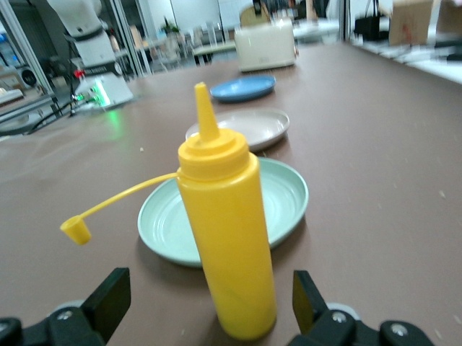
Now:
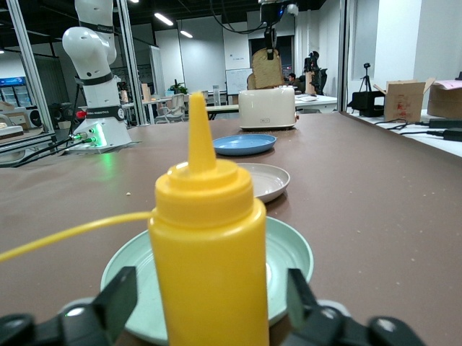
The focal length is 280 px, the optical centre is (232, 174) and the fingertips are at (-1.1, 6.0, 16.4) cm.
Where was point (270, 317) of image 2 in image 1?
[272, 242]
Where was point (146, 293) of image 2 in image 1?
[176, 229]
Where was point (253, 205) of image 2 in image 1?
[250, 160]
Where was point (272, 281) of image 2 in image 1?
[276, 212]
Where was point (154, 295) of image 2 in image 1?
[182, 230]
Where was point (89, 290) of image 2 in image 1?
[128, 234]
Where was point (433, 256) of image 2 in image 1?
[413, 182]
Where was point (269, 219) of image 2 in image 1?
[271, 162]
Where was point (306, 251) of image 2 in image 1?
[302, 186]
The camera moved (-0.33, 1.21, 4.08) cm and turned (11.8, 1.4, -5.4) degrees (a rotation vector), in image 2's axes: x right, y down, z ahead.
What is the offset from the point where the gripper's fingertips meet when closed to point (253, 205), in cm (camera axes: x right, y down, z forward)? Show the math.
Same point in image 1: (250, 160)
Lens distortion: small
With the camera's turn undone = (250, 160) rotated by (-11.8, -1.4, 5.4) degrees = (242, 219)
Disparity in y = 219 − 205 = 14 px
Pixels from centre = 219 − 174 = 45 px
Depth = (focal length × move down − pixels from centre × move ahead) / disparity = (280 × 1.21 − 45 × 4.08) / 14 = (338.8 − 183.6) / 14 = 155.2 / 14 = 11.1 cm
Right of the camera = (x − centre x) × depth / focal length = (253 − 232) × 11.1 / 280 = 0.8 cm
Down from the camera = (y − centre y) × depth / focal length = (205 − 174) × 11.1 / 280 = 1.2 cm
From the fingertips = (right, down, depth) − fingertips = (0.8, 1.2, 11.1) − (-1.1, 6.0, 16.4) = (1.9, -4.8, -5.3) cm
If I closed now, would that point be between the fingertips? no
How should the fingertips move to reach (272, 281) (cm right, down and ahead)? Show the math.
Same point in image 1: (276, 212)
Lens distortion: small
With the camera's turn undone = (276, 212) rotated by (-11.8, -1.4, 5.4) degrees = (264, 277)
Disparity in x = 264 − 272 = -8 px, too small to triangulate
Estimated depth ≈ 25.9 cm
Right of the camera = (x − centre x) × depth / focal length = (272 − 232) × 25.9 / 280 = 3.7 cm
Down from the camera = (y − centre y) × depth / focal length = (281 − 174) × 25.9 / 280 = 9.9 cm
From the fingertips = (right, down, depth) − fingertips = (3.7, 9.9, 25.9) − (-1.1, 6.0, 16.4) = (4.8, 3.9, 9.5) cm
If I closed now, would that point be between the fingertips? no
